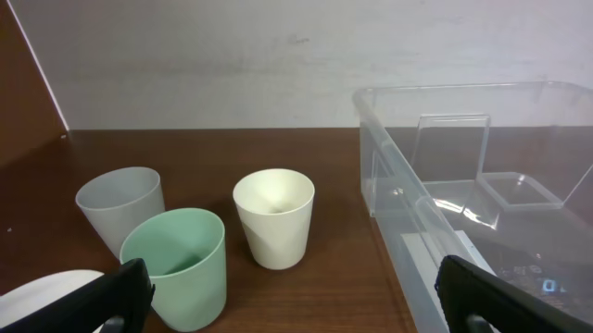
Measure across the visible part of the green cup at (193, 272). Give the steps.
Actual size ≈ 10.1 cm
Edge pixels: (153, 217), (221, 311)
Size in the image = √((221 - 153)² + (311 - 217)²) = 116 px
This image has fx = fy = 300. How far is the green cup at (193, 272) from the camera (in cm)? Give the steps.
Depth = focal length · actual size / size in the image = 300 · 10.1 / 116 = 26.1 cm
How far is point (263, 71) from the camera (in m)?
0.58
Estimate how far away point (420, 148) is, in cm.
41.6
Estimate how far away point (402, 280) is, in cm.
27.3
